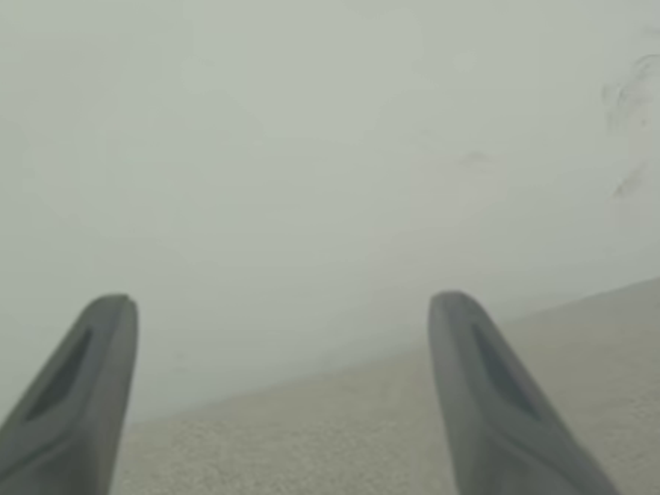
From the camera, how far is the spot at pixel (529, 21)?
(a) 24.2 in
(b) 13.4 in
a
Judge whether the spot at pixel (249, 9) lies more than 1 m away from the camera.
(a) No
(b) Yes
a
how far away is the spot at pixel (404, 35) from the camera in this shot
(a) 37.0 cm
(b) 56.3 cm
b
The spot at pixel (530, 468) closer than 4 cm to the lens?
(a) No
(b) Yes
a
